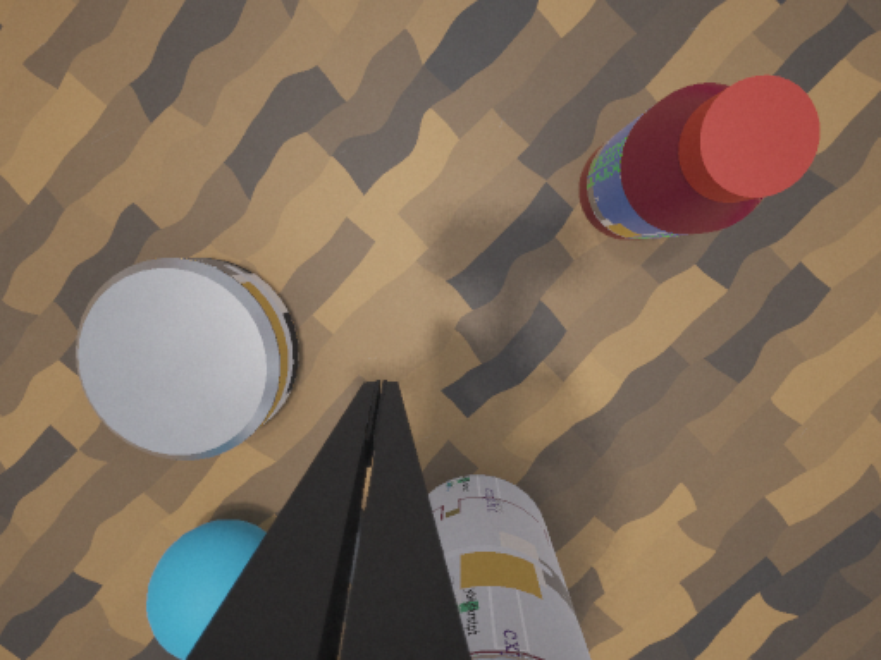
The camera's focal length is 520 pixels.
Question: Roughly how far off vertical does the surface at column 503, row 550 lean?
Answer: ~0 deg

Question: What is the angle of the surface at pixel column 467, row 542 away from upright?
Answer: ~0 deg

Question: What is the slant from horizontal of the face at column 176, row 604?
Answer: ~24 deg

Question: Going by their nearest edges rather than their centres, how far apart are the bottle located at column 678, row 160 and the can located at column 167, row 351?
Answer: ~13.9 cm

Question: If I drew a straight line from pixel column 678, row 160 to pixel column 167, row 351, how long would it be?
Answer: ~19.6 cm

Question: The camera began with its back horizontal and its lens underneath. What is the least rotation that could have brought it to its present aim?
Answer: ~8 deg

